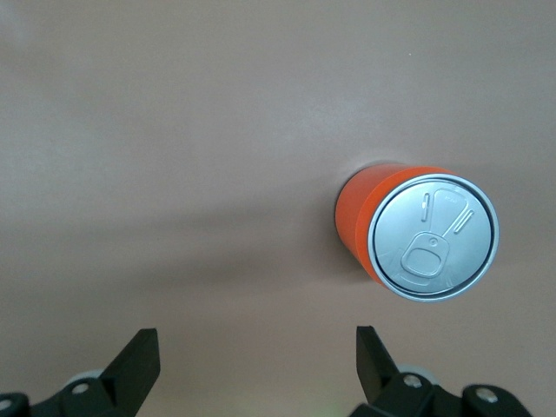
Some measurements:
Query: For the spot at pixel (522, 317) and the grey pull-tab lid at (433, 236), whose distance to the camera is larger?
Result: the spot at pixel (522, 317)
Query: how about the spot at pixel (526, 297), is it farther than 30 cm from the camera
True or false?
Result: true
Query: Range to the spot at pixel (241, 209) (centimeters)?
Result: 62.5 cm
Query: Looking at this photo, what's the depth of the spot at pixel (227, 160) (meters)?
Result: 0.610 m
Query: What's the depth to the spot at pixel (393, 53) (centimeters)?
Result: 57.8 cm
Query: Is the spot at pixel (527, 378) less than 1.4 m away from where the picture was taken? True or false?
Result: true
